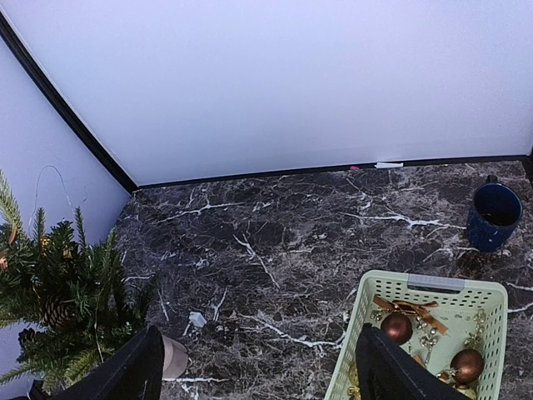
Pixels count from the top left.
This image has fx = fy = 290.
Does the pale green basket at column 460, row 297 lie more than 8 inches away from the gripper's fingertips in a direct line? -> yes
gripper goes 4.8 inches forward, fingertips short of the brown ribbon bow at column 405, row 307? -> yes
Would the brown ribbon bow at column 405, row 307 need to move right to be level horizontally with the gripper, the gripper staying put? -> no
